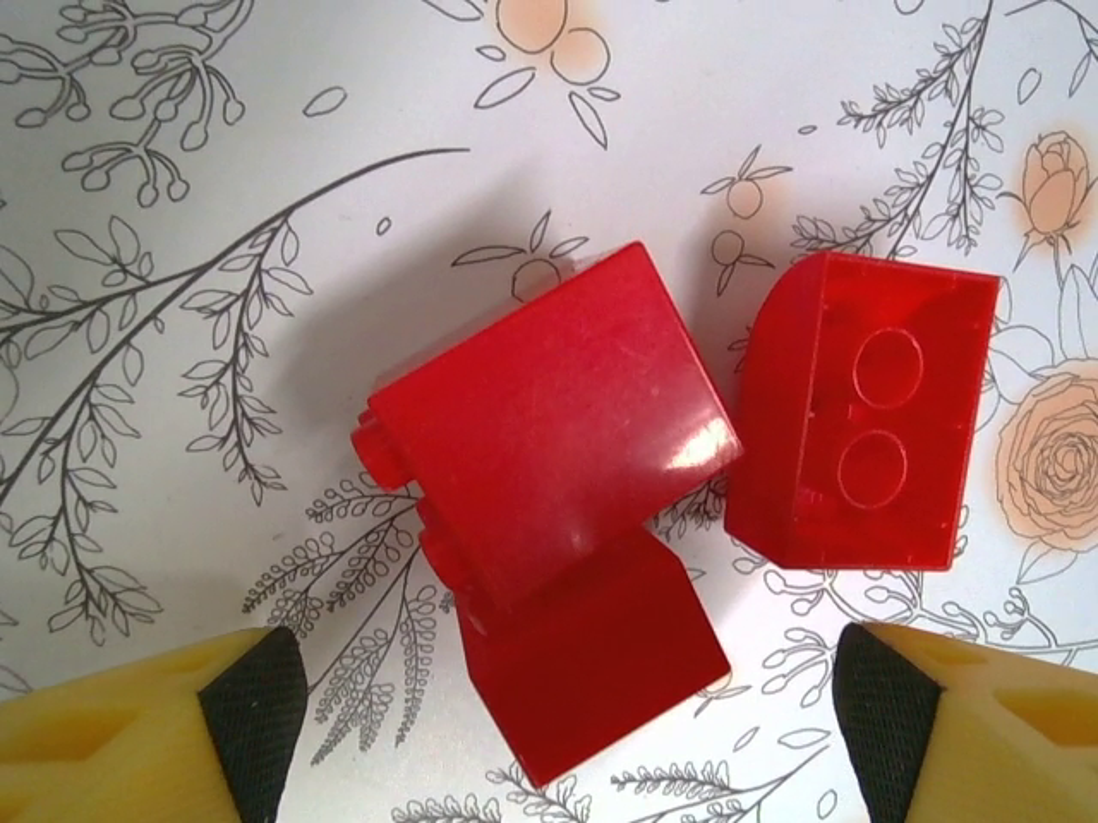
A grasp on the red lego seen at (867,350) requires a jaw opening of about 3.7 cm.
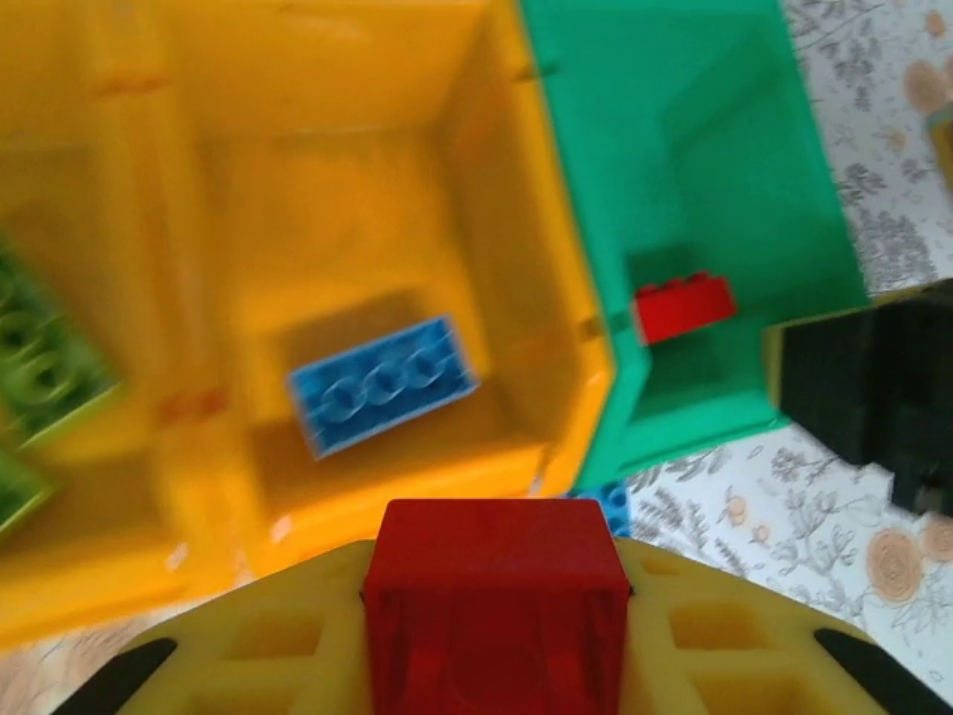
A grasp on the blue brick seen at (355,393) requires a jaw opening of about 3.1 cm.
